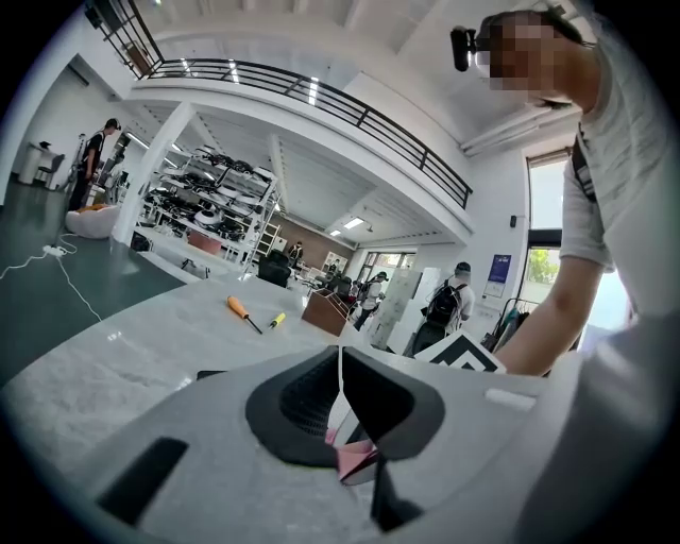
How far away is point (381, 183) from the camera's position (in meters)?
2.171

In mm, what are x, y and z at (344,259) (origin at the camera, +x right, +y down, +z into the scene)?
(165, -299, 5765)

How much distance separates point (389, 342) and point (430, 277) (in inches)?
59.51

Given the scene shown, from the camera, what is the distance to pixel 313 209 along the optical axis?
4.880 metres

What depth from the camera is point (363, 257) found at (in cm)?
550.5

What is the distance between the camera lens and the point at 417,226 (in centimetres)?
357.3

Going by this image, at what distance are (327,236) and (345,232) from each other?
75.0 cm

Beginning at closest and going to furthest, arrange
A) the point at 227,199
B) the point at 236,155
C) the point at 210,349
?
the point at 210,349 < the point at 227,199 < the point at 236,155

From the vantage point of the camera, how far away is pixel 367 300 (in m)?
3.483

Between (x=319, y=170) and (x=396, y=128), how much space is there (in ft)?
5.489

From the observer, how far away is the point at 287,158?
2833mm

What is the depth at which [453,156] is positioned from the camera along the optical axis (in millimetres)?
2749

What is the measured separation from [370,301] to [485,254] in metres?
2.425

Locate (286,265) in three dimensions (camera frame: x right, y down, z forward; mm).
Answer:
(-779, -42, 2248)

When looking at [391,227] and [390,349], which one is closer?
[390,349]

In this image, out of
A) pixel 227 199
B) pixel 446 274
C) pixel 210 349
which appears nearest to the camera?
pixel 210 349

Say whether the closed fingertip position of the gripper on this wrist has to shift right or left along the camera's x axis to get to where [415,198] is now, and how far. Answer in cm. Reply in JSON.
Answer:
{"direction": "right", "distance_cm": 115.6}

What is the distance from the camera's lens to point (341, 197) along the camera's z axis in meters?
3.696

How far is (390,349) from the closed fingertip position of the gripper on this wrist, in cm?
334.8

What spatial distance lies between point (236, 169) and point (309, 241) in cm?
375.7

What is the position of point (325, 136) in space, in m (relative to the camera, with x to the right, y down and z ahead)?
(-0.195, -1.767, 1.791)

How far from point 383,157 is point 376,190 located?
88.8 centimetres

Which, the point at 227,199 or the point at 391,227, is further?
the point at 391,227

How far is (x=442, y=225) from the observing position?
96.98 inches

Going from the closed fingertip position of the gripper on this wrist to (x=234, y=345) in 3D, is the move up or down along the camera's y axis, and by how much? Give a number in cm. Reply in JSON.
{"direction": "down", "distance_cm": 11.0}

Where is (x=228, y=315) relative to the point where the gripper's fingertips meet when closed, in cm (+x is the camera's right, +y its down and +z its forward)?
(-30.8, 7.4, 26.3)

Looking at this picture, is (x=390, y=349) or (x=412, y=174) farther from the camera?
(x=390, y=349)
